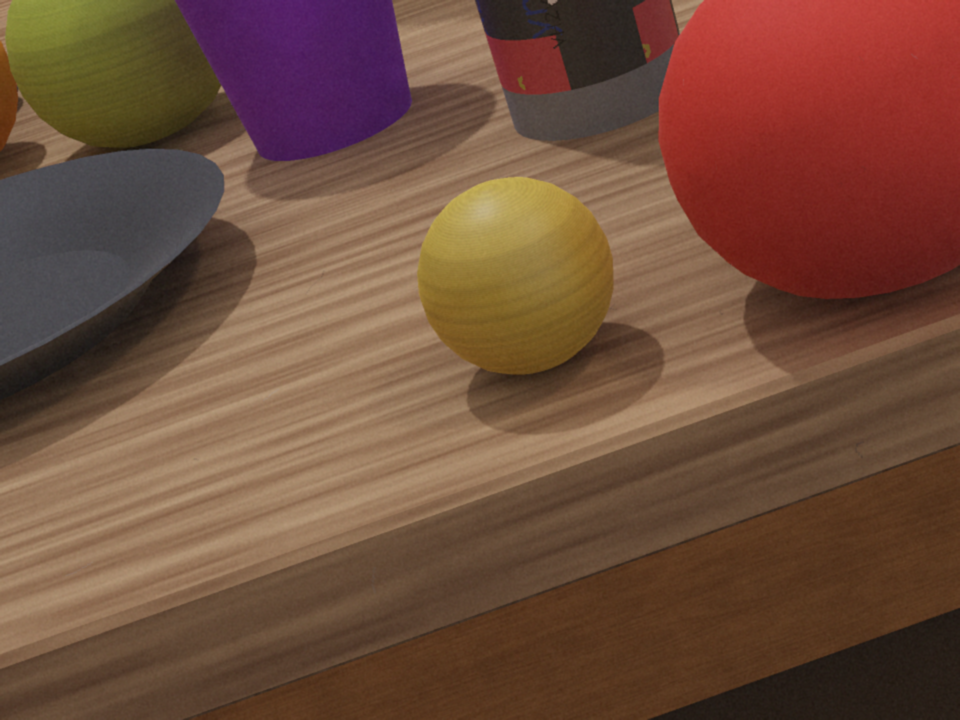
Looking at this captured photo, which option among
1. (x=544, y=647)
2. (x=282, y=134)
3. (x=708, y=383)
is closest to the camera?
(x=708, y=383)

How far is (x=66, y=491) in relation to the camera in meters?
0.378

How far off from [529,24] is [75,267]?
157 millimetres

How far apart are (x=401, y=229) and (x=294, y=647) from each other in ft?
0.518

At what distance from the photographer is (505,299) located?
0.335 m

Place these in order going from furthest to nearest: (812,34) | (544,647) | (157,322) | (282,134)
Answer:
(544,647) > (282,134) > (157,322) > (812,34)

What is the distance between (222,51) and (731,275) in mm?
219

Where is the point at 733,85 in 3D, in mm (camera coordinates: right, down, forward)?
(49, -53, 312)

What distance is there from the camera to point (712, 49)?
0.319 meters

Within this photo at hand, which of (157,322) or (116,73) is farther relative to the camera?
(116,73)

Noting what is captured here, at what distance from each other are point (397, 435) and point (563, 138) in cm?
15.6

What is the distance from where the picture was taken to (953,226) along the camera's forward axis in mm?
313

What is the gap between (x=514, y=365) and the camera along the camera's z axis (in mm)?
346

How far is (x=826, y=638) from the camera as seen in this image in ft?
4.581

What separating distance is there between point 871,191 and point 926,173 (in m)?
0.011

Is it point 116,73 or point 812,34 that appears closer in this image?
point 812,34

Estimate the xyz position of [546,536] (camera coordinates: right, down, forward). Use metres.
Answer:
(0.014, 0.036, 0.332)

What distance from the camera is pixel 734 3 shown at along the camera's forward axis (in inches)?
12.63

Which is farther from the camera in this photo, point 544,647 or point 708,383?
point 544,647

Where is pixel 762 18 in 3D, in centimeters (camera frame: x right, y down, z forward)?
(5.4, -6.5, 31.2)

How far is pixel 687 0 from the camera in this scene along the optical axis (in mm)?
564

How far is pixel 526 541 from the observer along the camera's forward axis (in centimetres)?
33.2

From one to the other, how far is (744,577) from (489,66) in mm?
867
